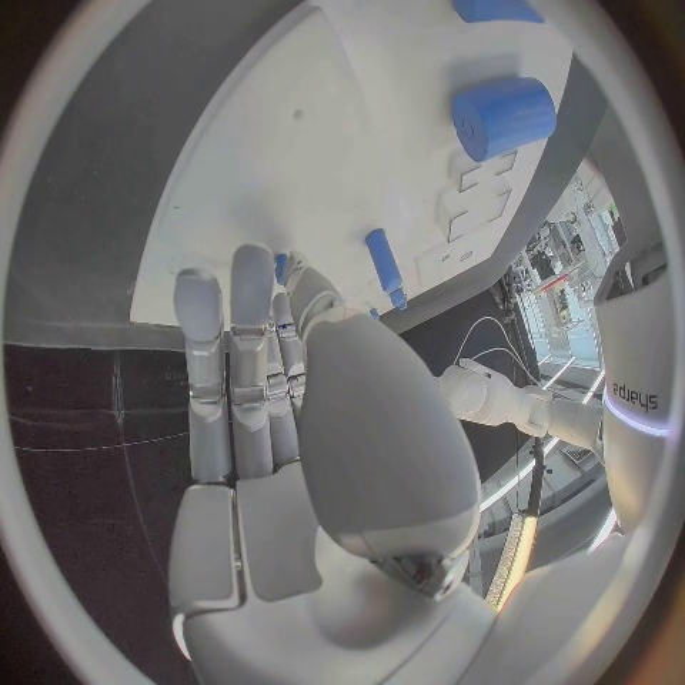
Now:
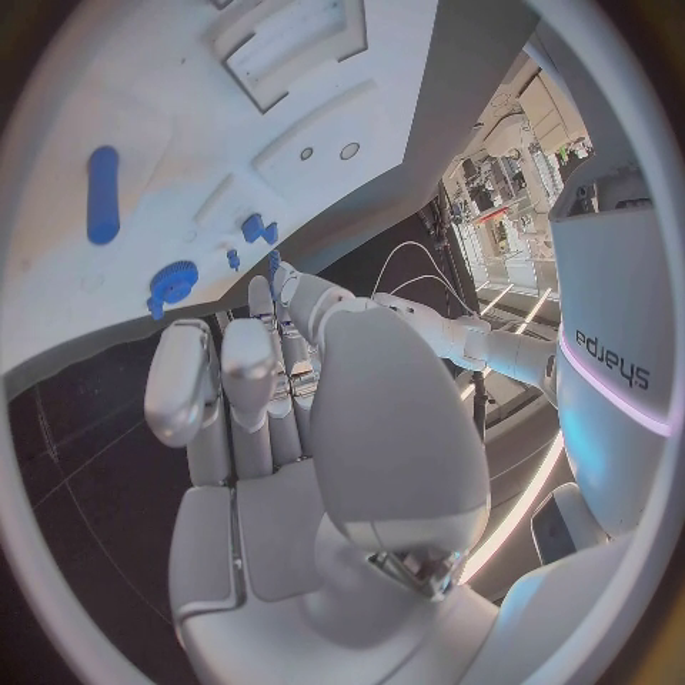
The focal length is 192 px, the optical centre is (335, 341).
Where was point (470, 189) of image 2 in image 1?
[531, 256]
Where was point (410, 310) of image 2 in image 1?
[487, 375]
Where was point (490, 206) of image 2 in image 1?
[550, 273]
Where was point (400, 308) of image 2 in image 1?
[478, 372]
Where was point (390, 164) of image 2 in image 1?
[482, 259]
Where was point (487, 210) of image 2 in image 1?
[548, 278]
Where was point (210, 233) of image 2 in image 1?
[369, 294]
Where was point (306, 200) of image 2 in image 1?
[427, 282]
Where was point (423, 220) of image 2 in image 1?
[493, 295]
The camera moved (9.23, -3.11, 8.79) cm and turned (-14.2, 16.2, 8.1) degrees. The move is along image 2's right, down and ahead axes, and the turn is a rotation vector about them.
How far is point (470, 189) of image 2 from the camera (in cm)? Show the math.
Match in image 1: (531, 256)
Lens distortion: too large to triangulate
Depth ≈ 217.9 cm
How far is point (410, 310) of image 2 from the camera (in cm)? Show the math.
Match in image 1: (487, 375)
Lens distortion: too large to triangulate
Depth ≈ 36.5 cm
